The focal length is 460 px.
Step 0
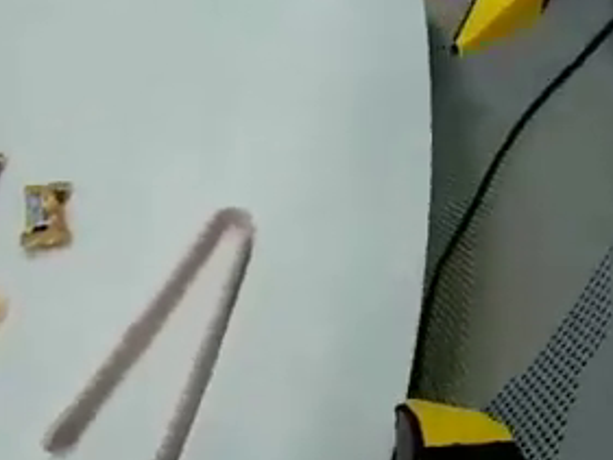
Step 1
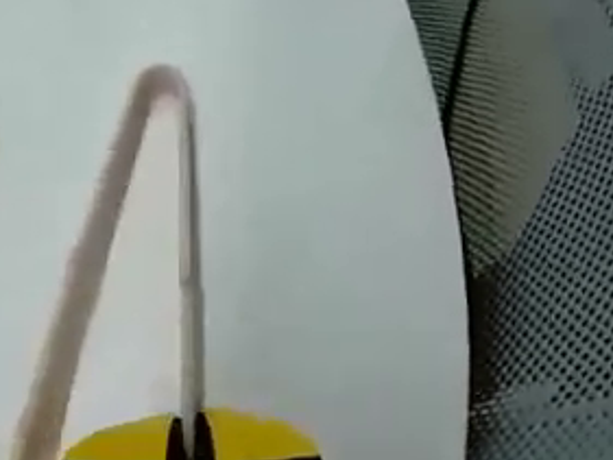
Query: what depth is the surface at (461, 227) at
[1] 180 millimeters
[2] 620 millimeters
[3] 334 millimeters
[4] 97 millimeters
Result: 1
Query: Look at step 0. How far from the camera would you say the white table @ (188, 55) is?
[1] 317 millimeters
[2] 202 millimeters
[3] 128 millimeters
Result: 1
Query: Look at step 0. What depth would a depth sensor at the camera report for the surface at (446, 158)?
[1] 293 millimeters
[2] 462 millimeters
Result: 1
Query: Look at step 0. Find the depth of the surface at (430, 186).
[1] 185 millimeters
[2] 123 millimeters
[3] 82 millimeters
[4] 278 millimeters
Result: 4
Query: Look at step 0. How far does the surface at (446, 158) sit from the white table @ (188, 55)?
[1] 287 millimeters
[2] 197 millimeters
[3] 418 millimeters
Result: 2
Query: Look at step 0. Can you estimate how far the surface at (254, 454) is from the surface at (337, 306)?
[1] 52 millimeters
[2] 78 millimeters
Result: 2
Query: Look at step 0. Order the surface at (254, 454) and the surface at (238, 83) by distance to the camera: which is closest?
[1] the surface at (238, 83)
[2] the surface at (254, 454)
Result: 2
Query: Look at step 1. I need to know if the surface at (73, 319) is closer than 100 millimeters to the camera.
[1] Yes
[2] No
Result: 2
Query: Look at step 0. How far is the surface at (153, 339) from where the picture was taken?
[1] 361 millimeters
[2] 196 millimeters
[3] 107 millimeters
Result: 2
